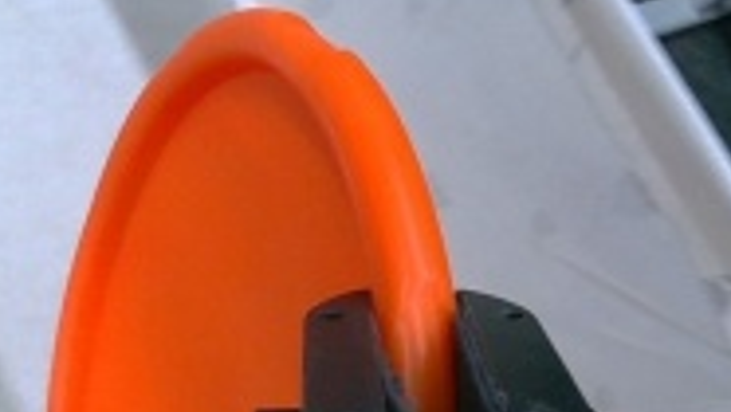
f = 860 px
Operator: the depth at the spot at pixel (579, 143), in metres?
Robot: 0.307 m.
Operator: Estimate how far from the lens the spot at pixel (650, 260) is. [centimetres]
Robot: 29.9 cm.
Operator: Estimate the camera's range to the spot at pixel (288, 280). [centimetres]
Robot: 17.9 cm.
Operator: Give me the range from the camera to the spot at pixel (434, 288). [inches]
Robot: 4.1 in.
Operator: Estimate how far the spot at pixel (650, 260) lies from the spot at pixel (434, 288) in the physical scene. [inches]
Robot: 8.4 in.
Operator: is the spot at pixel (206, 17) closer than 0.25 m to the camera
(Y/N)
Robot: N.
